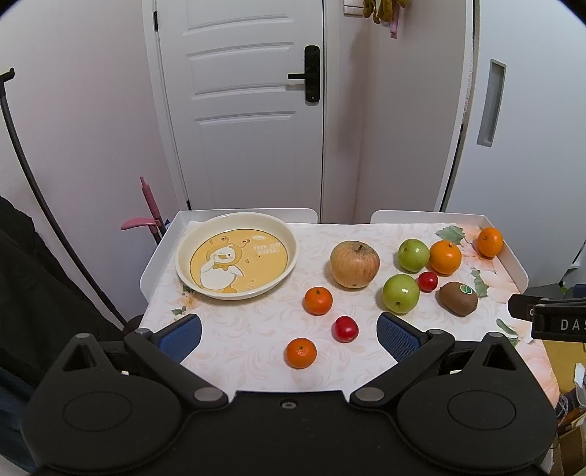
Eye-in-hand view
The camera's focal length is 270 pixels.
Q1. Does the red cherry tomato located at (345, 329) measure narrower than 5 cm?
A1. yes

Q2. Pick the russet apple located at (355, 263) as your reference: is the duck plate located at (236, 255) to the left or to the right in the frame?
A2. left

Q3. Which horizontal direction in the frame leads the kiwi to the russet apple located at (355, 263)?
A3. left

Q4. Which way along the image's horizontal axis does the red cherry tomato located at (345, 329) need to go to meet the kiwi? Reply with left or right.
A4. right

Q5. Looking at the gripper camera image, is the russet apple located at (355, 263) narrower than 5.3 cm?
A5. no

